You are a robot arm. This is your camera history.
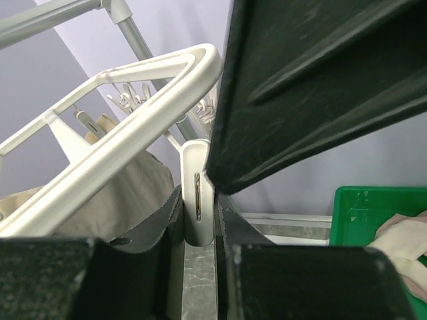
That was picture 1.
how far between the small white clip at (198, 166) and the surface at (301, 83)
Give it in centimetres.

~6 cm.

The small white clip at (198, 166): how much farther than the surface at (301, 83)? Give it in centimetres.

~4 cm.

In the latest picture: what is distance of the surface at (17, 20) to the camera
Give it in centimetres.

~23 cm.

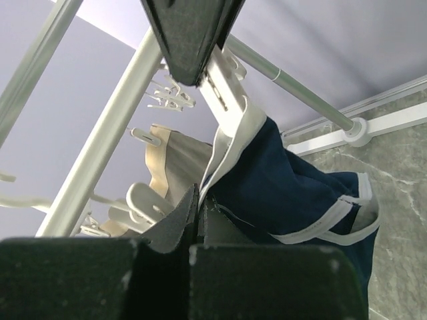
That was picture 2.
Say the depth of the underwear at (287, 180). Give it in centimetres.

~16 cm.

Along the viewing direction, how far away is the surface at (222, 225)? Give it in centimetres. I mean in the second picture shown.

~9 cm.

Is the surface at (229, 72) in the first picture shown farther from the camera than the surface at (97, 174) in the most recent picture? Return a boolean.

False

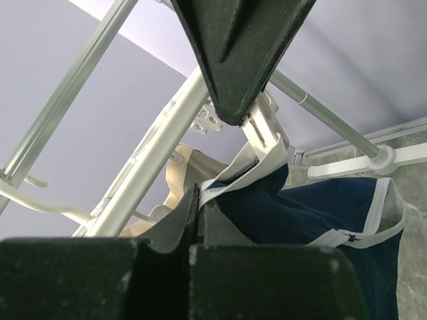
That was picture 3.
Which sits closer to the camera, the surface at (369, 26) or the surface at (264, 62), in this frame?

The surface at (264, 62).

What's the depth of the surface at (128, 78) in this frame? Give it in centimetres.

~63 cm.

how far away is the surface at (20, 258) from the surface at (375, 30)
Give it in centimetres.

~55 cm.

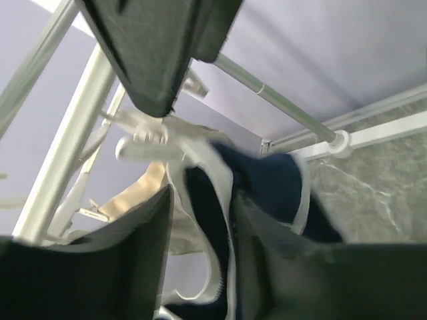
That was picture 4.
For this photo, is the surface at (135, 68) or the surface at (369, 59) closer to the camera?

The surface at (135, 68).

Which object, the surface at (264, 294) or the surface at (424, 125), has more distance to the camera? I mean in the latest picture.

The surface at (424, 125).

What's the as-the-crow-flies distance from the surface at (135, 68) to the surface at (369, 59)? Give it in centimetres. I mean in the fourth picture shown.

~56 cm.

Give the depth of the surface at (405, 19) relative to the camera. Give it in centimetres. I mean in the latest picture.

~42 cm.

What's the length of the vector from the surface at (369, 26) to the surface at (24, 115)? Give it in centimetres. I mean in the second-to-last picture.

~66 cm.

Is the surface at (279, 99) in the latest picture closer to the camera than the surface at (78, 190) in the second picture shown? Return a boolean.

False

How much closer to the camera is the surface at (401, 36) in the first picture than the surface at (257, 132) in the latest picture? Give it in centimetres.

78 cm.

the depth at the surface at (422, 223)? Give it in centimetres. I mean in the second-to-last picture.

~43 cm.

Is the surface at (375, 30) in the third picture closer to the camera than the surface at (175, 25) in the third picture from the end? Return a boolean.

False

